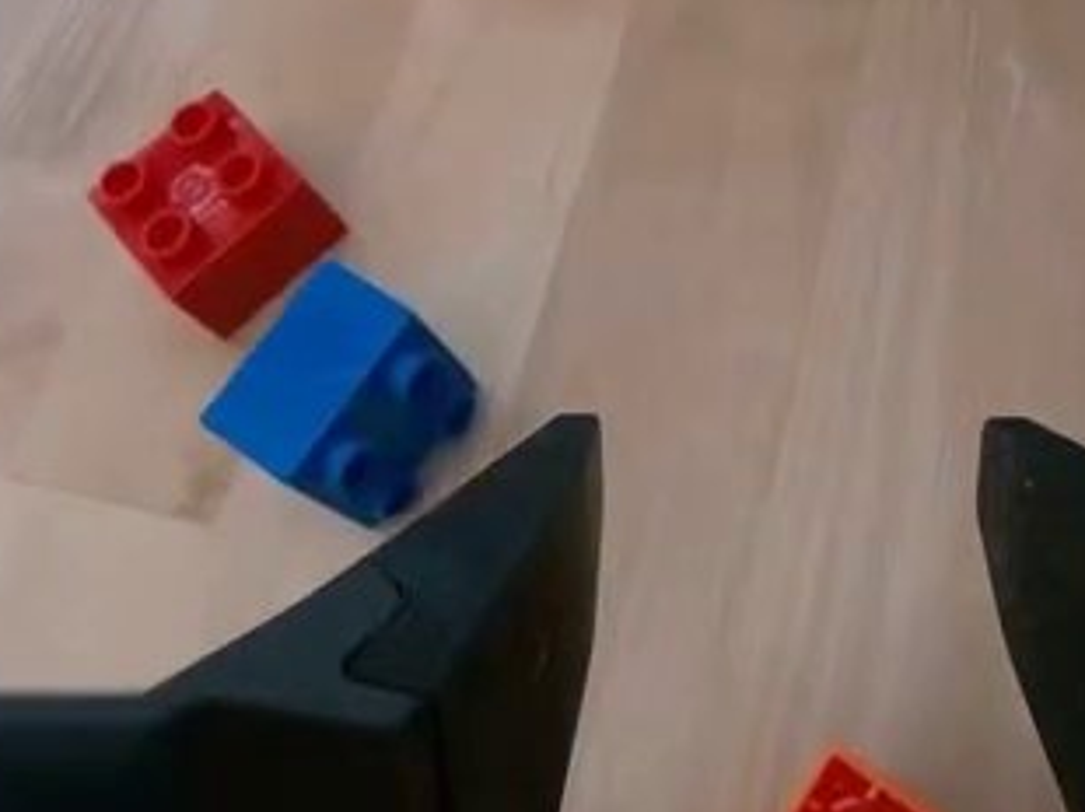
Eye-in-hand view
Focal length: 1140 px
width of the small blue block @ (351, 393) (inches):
1.3
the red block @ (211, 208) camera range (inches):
8.0
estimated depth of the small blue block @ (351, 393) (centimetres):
16.8
